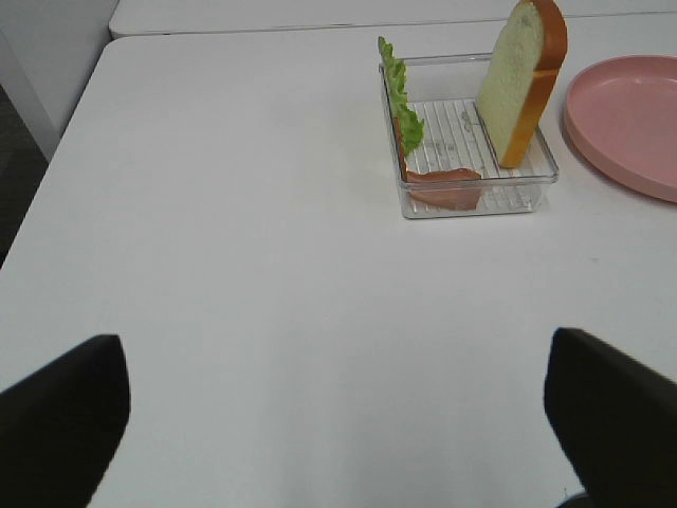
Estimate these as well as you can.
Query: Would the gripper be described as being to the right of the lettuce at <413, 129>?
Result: no
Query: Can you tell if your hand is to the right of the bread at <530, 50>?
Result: no
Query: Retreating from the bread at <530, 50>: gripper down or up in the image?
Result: down
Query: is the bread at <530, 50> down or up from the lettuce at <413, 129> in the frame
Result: up
